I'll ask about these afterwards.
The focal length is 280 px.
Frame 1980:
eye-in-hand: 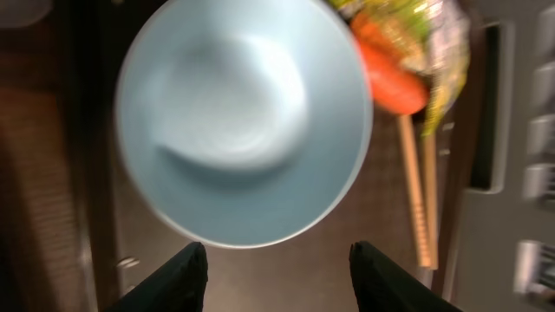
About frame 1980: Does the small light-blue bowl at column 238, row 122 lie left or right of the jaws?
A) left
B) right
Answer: A
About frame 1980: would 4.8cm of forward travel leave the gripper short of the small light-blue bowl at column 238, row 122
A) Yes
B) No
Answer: A
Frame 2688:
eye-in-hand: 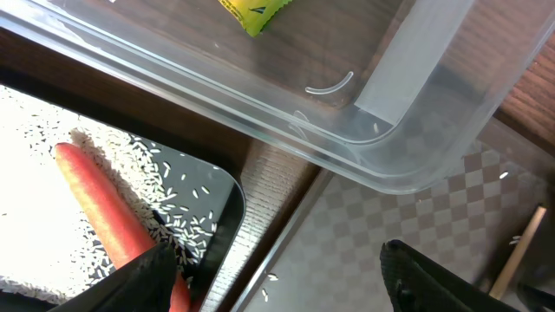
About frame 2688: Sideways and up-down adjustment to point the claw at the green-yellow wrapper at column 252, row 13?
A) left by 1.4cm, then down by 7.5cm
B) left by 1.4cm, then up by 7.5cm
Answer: B
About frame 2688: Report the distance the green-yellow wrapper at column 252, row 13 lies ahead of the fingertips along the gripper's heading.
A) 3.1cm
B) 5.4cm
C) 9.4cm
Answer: C
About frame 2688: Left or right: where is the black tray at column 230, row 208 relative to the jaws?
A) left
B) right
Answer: A
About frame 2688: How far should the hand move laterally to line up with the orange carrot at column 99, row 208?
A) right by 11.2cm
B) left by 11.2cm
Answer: B
